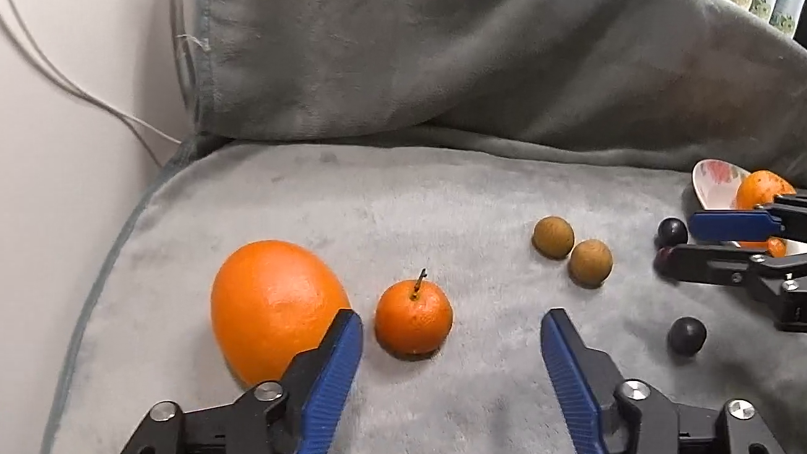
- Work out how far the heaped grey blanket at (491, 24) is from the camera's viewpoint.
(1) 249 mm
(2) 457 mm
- 1
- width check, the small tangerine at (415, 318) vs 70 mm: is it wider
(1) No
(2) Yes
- 1
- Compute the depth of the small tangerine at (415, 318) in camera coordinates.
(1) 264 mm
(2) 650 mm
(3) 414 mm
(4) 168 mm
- 4
